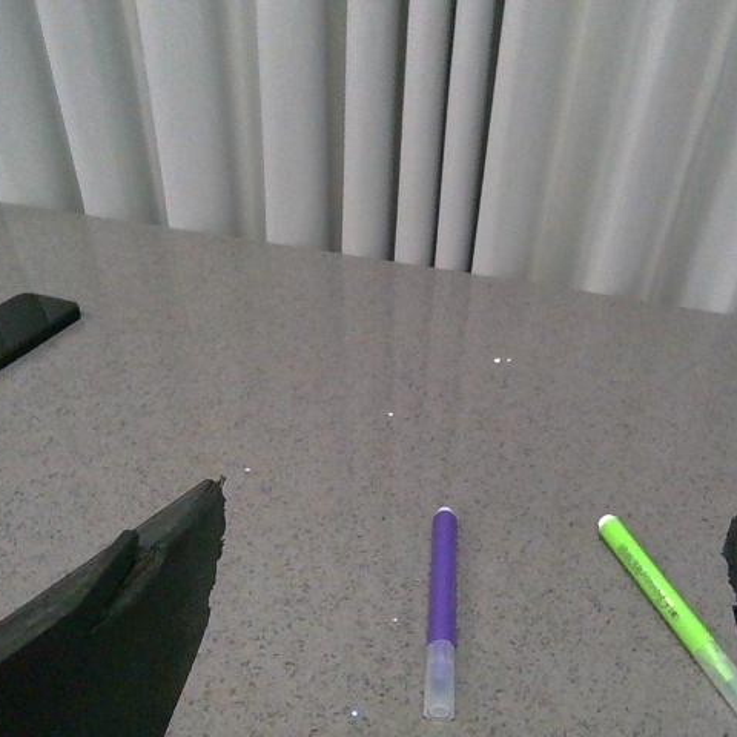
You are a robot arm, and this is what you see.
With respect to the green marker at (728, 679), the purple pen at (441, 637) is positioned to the left in the frame.
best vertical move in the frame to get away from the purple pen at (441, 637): up
